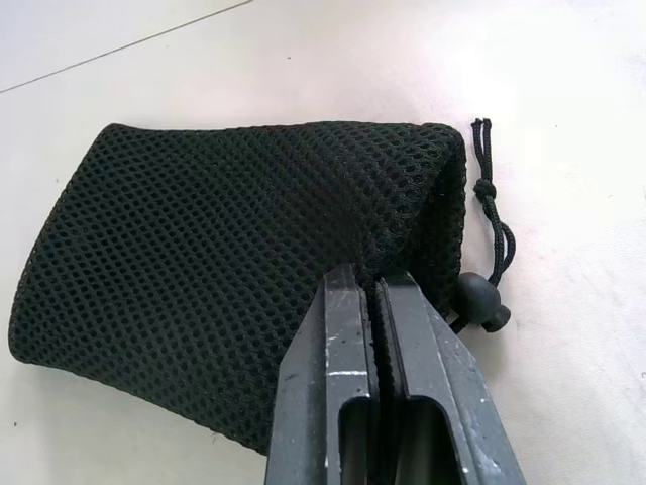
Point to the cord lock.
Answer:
(483,299)

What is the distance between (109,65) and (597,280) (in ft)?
0.811

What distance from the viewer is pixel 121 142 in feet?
0.471

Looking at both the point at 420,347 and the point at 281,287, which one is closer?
the point at 420,347

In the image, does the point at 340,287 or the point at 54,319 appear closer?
the point at 340,287

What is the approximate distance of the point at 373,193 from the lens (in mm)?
94

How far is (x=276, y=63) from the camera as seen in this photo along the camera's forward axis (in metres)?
0.186

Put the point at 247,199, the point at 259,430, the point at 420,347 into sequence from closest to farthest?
the point at 420,347
the point at 259,430
the point at 247,199

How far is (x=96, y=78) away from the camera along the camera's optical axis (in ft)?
0.704

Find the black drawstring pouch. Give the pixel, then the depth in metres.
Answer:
(233,263), 0.112 metres

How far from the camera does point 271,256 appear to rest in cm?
11.0

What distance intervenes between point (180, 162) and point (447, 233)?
0.293ft

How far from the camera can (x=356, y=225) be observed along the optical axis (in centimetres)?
9.4

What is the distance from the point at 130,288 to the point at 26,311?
0.117ft

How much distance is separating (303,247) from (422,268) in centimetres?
3.1

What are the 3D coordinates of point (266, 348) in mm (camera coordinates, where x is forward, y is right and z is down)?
(95, -13, 25)

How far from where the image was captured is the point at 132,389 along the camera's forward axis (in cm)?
10.6

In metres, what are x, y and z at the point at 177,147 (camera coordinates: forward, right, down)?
(0.137, -0.050, -0.034)

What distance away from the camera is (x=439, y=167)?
0.307ft
